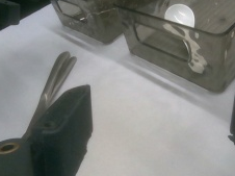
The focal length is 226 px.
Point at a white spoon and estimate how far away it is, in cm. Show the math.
Position in the image: (180, 14)
Edges: (167, 9), (194, 17)
Span in the image = sqrt((194 - 167)^2 + (17 - 9)^2) = 28 px
Physical span ≈ 4.2 cm
Distance from the camera = focal length * physical span / span in the image = 226 * 4.2 / 28 = 33.9 cm
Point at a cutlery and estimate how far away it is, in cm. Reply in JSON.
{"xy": [50, 81], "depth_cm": 31.1}
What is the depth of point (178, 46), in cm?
27.3
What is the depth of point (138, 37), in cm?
28.5
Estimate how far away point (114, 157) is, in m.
0.22
